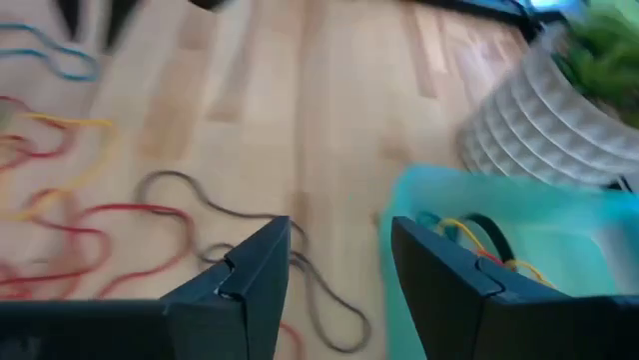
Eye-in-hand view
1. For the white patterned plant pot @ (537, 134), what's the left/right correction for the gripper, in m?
Right 0.166 metres.
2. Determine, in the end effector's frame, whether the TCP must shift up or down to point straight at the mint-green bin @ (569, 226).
Down.
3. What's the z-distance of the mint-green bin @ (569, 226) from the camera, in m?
Approx. 0.322 metres.
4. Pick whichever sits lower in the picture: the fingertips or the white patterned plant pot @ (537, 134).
The fingertips.
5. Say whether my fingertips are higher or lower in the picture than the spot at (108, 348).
Higher.
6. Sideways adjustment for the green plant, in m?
Right 0.194 metres.
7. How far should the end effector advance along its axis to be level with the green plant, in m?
Approx. 0.156 metres.
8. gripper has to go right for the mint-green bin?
Yes.
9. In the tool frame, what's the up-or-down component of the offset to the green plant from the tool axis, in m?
Up 0.055 metres.
